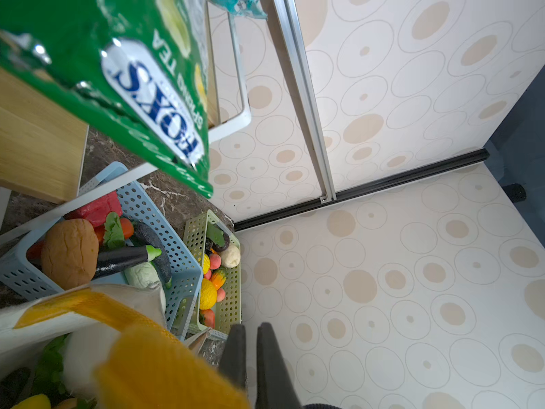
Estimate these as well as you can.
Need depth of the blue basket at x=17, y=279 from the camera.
The blue basket at x=17, y=279 has a depth from the camera of 0.239 m.

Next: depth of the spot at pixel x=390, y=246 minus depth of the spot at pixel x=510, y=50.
The spot at pixel x=390, y=246 sits deeper in the scene than the spot at pixel x=510, y=50, by 0.315 m.

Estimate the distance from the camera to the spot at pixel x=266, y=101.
The distance between the camera and the spot at pixel x=266, y=101 comes out to 0.540 m.

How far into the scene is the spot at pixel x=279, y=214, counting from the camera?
The distance between the lens and the spot at pixel x=279, y=214 is 1.005 m.

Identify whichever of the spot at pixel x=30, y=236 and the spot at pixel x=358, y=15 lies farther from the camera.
Out of the spot at pixel x=30, y=236 and the spot at pixel x=358, y=15, the one further from the camera is the spot at pixel x=358, y=15.

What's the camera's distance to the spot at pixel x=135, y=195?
The depth of the spot at pixel x=135, y=195 is 0.411 m.

